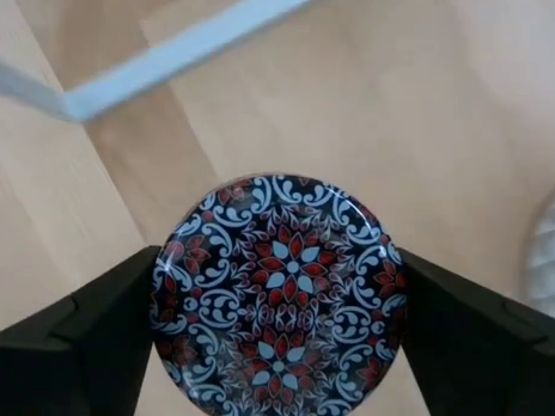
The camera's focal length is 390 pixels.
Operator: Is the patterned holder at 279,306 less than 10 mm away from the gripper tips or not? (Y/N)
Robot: N
